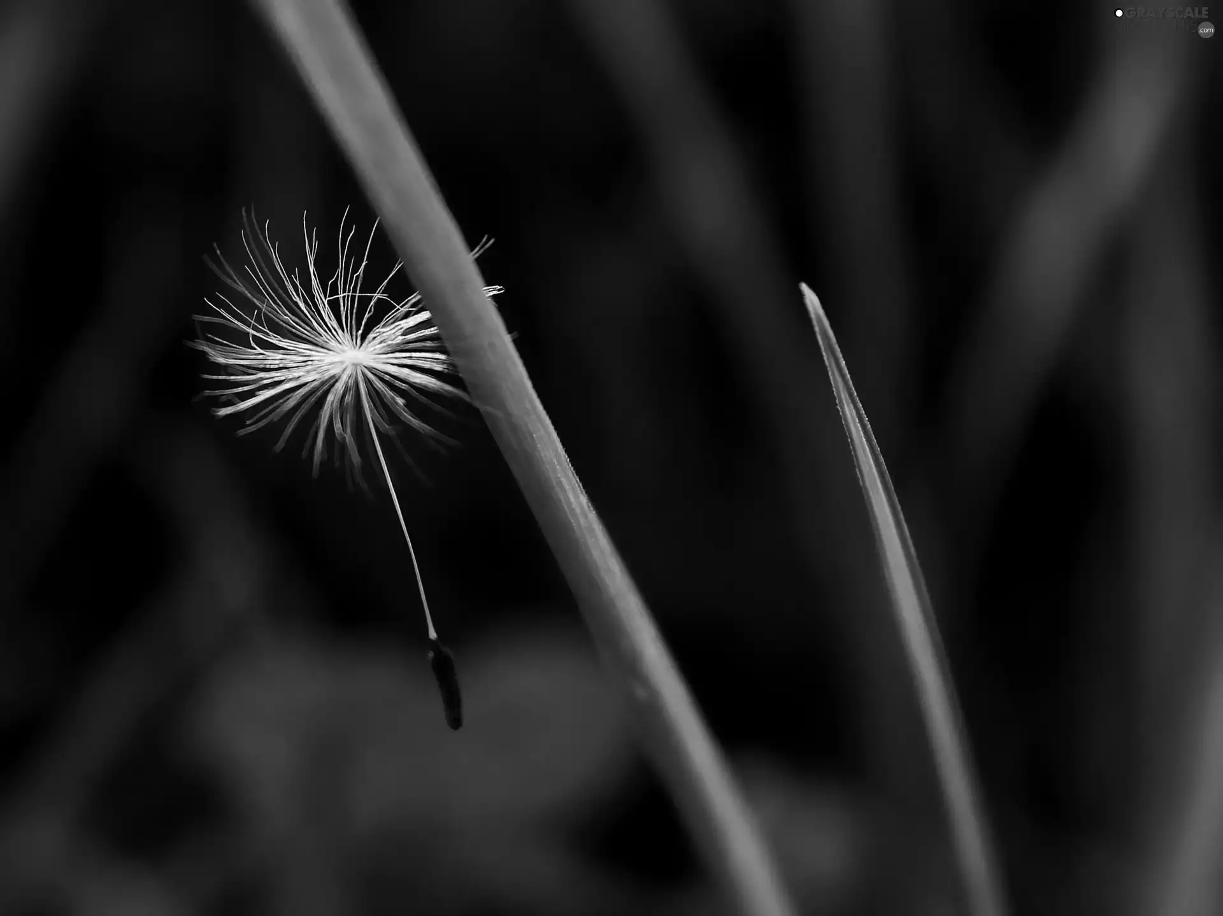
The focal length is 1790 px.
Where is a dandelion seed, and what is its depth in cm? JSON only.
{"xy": [330, 367], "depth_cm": 7.6}
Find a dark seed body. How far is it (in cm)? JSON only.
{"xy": [446, 683], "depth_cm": 6.5}
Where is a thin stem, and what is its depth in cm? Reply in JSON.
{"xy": [395, 502], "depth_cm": 5.7}
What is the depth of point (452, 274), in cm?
5.0
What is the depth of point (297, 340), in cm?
7.8
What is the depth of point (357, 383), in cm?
7.8
